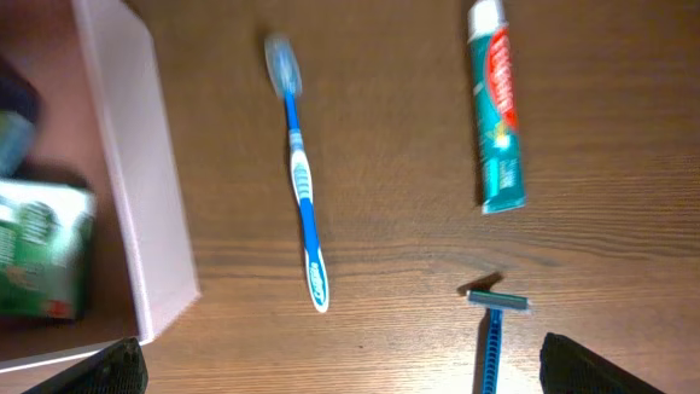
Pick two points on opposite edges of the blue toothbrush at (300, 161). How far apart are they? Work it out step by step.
Physical size ≈ 19.2 cm
Opposite edges: (277, 35), (328, 307)
Size in the image = √((328 - 277)² + (307 - 35)²) = 277 px
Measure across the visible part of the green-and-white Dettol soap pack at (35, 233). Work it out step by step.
Physical size ≈ 8.7 cm
Opposite edges: (30, 316), (39, 183)
Size in the image = √((39 - 30)² + (316 - 183)²) = 133 px
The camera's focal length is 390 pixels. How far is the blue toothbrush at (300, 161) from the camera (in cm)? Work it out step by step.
Distance = focal length · physical size / size in the image = 390 · 19.2 / 277 = 27.0 cm
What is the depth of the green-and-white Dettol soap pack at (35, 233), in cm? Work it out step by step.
Distance = focal length · physical size / size in the image = 390 · 8.7 / 133 = 25.5 cm
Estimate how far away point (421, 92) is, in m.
0.287
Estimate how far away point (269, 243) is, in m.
0.287
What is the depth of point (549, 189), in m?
0.297
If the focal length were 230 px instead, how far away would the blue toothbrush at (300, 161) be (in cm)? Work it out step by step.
Distance = focal length · physical size / size in the image = 230 · 19.2 / 277 = 15.9 cm
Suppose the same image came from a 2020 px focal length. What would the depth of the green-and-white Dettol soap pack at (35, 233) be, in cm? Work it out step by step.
Distance = focal length · physical size / size in the image = 2020 · 8.7 / 133 = 132.1 cm
